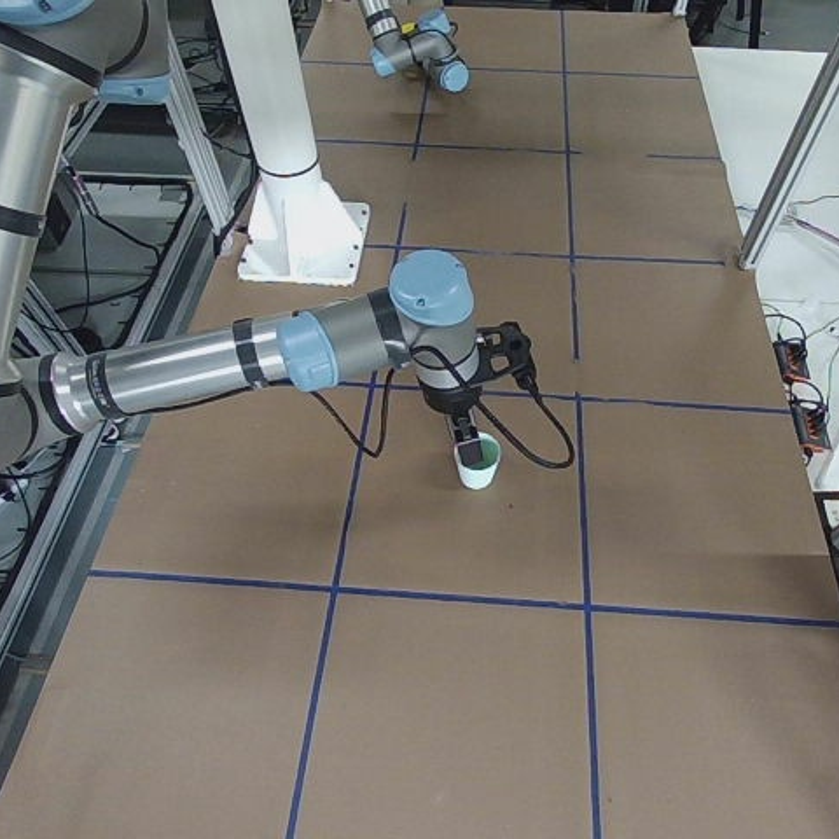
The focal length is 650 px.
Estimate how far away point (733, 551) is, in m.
1.061
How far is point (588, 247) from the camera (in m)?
1.487
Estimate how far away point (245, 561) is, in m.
1.052
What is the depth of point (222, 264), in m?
1.447
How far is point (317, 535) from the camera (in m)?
1.075
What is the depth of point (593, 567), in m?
1.044
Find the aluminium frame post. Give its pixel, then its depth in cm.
(817, 130), 114.9 cm
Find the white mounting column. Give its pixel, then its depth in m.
(296, 228), 1.360 m
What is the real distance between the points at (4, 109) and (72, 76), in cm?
6.0
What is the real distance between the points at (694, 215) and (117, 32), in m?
1.319
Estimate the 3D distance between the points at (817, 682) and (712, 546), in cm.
23.7
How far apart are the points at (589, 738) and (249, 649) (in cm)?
51.4
